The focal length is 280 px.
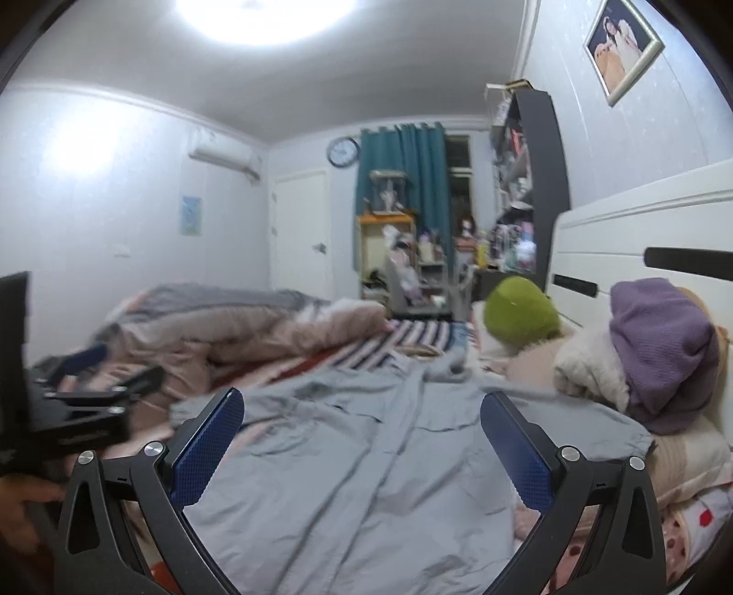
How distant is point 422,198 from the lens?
2.996 m

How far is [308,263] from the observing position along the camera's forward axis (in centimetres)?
372.3

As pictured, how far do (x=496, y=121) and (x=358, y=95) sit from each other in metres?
1.489

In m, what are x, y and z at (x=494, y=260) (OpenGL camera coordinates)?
(0.893, 0.329, -1.718)

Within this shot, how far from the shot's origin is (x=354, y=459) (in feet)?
1.477

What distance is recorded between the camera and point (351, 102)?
8.308 ft

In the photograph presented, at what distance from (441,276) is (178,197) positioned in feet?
9.859

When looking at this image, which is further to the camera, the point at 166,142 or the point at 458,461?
the point at 166,142

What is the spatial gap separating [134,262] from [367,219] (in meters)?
2.514

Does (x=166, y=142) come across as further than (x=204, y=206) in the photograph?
No

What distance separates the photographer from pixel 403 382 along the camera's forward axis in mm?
777

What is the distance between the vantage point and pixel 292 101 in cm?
241.8

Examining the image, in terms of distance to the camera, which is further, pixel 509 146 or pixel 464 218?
pixel 464 218

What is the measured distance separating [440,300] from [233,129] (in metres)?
3.256

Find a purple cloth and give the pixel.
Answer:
[660, 353]

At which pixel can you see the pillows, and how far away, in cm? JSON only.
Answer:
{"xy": [591, 366], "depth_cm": 36.6}

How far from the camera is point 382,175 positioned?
2913mm

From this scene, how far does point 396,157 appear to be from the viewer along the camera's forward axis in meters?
3.021

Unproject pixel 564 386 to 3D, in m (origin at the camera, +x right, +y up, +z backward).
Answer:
(0.394, -0.149, -0.428)
